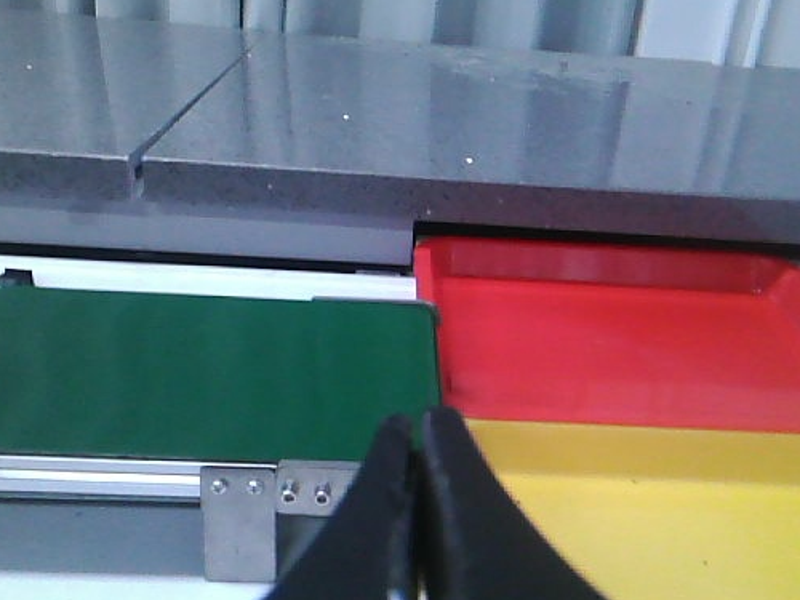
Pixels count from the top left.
(1) Tell me the sideways distance I'd have to cover to line up with the yellow tray seen at <706, 541>. In metres, please. A rough figure will do. Use signs: + is right.
Solution: 0.15
(2) how much further does the gripper need to advance to be level with the yellow tray seen at <706, 541>
In metres, please. A rough figure will do.
Solution: 0.24
